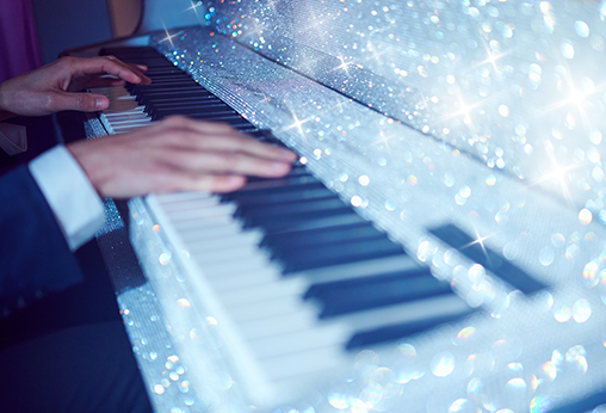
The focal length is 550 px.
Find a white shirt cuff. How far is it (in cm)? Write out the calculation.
Location: (68, 195)
Endpoints: (48, 150), (90, 238)
Apparent span = sqrt((90 - 48)^2 + (238 - 150)^2) = 98 px
Actual span: about 7.6 cm
Distance from the camera = focal length * actual span / apparent span = 550 * 7.6 / 98 = 42.7 cm
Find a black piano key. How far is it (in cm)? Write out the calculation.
Location: (375, 291)
Endpoints: (305, 299), (447, 283)
Apparent span = sqrt((447 - 305)^2 + (299 - 283)^2) = 143 px
Actual span: about 8.8 cm
Distance from the camera = focal length * actual span / apparent span = 550 * 8.8 / 143 = 33.8 cm
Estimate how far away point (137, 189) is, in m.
0.445
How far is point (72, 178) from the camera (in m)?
0.437
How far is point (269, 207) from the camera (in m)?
0.414
